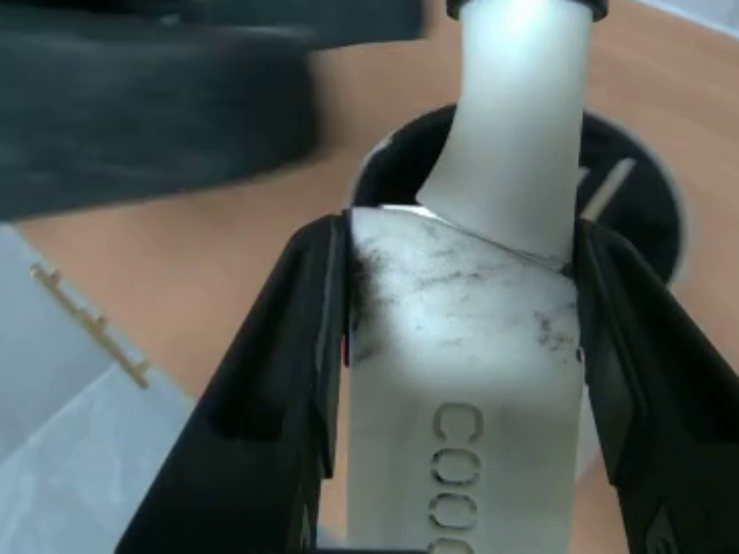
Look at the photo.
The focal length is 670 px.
Query: As seen in the photo, which lies farther from the camera: pixel (417, 408) or pixel (729, 333)?
Result: pixel (729, 333)
Query: Is pixel (484, 451) more than 20 centimetres from where the picture was taken? Write 1 for yes and 0 for no.
Result: 0
Query: i need the depth for pixel (45, 500)
(in centimeters) Roughly is fine. Just the number.
Result: 129
Query: Is it pixel (510, 90) or pixel (331, 169) that's farther from the camera?
Result: pixel (331, 169)
